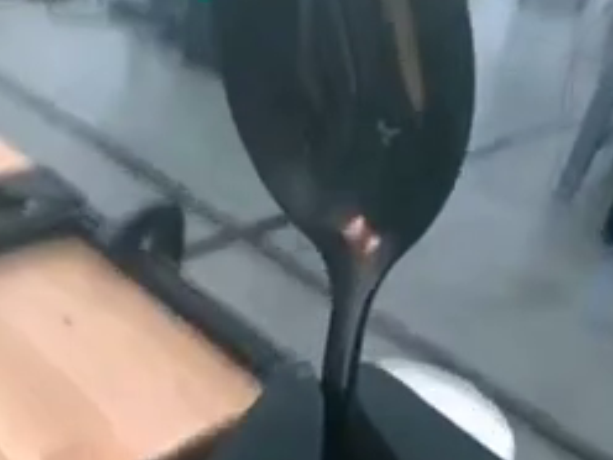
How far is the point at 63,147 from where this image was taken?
2.591m

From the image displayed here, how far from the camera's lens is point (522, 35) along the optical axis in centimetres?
391.9

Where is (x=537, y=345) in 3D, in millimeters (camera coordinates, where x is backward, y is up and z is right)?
(-2268, -324, 643)

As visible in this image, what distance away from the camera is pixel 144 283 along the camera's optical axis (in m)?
0.571

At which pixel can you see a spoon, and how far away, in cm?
(344, 70), 10.7 cm

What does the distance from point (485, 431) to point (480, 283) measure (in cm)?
219.2

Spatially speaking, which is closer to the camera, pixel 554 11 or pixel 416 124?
pixel 416 124

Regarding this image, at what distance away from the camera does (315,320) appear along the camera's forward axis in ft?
6.941

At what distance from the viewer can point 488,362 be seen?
84.42 inches

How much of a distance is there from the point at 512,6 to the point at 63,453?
391.1 centimetres

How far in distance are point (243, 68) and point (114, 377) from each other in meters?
0.407

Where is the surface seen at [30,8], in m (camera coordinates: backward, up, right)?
(-3.820, 1.060, -1.327)

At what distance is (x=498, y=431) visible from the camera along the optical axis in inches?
14.49

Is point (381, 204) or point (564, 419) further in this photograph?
point (564, 419)

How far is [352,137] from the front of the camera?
10.8cm

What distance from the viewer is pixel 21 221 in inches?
22.99

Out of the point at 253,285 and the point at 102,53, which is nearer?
the point at 253,285

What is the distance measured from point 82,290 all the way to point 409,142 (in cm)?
48.3
